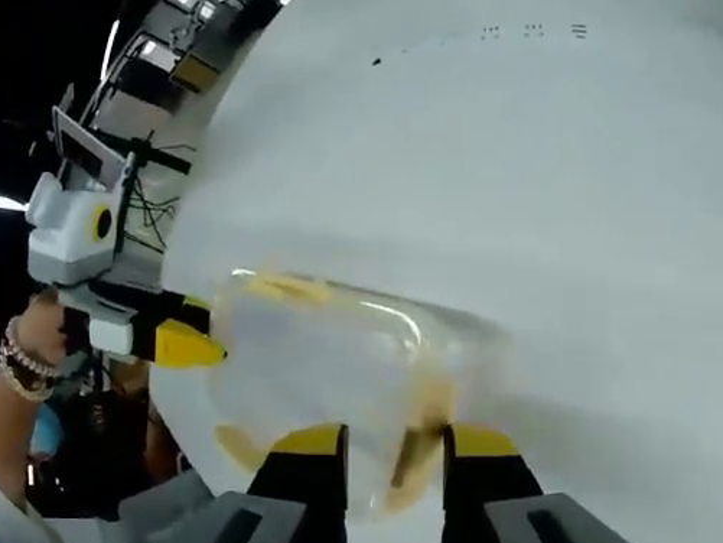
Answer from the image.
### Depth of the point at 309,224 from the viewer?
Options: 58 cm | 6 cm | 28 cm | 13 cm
28 cm

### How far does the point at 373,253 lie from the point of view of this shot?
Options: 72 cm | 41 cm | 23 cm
23 cm

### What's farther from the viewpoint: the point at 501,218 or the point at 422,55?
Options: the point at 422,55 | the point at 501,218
the point at 422,55

